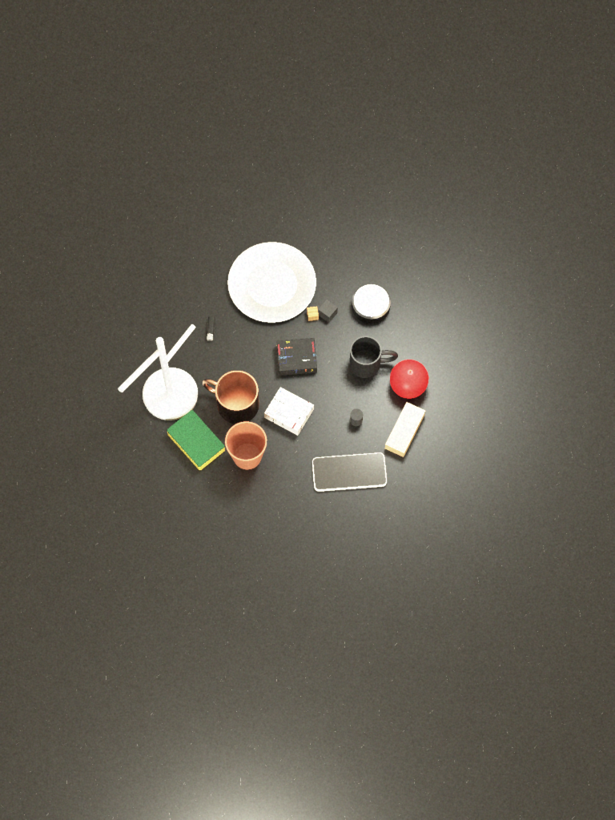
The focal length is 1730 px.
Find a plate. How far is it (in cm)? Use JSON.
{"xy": [271, 282], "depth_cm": 383.7}
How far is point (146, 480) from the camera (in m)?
3.678
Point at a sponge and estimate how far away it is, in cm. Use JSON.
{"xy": [195, 440], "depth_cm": 368.0}
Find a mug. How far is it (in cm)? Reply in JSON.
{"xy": [235, 396], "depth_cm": 374.1}
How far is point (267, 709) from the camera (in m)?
3.506
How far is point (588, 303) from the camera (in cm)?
382.5
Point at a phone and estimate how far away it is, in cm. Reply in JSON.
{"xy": [349, 472], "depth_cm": 367.7}
